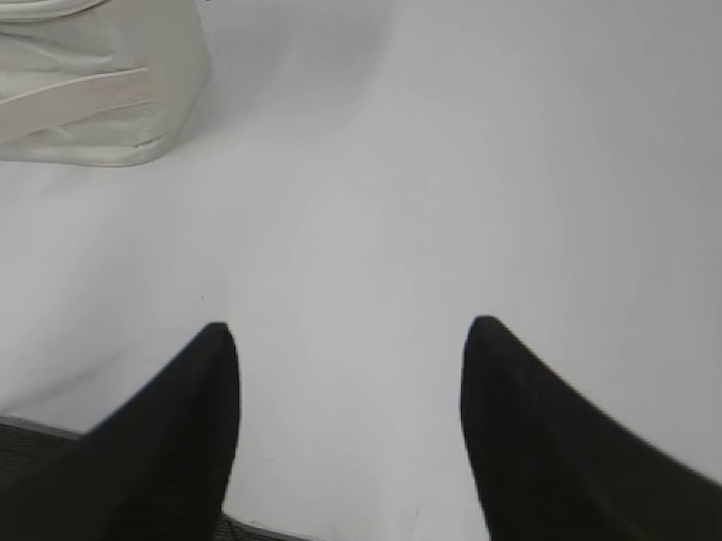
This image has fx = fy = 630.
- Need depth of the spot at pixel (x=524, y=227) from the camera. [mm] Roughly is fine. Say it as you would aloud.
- Three hundred ninety-three millimetres
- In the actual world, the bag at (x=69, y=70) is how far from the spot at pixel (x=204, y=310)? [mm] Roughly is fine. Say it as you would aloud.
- One hundred fifty-seven millimetres
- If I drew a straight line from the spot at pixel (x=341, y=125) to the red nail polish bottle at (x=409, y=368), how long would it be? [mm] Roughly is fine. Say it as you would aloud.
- No red nail polish bottle in this image
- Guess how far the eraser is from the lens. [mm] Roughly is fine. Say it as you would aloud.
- No eraser in this image
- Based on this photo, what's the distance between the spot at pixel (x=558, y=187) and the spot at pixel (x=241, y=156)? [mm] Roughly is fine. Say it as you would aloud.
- Two hundred fourteen millimetres
